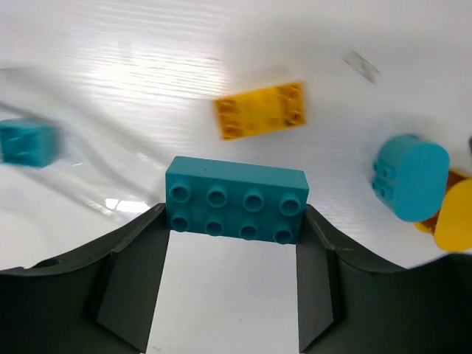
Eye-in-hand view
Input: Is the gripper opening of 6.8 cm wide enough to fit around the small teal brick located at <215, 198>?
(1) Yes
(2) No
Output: (1) Yes
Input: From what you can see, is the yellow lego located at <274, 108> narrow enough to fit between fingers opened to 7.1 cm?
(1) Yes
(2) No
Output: (1) Yes
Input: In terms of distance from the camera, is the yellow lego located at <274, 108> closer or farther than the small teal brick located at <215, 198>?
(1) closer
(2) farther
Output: (2) farther
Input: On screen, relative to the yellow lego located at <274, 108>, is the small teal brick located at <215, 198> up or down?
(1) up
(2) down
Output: (2) down
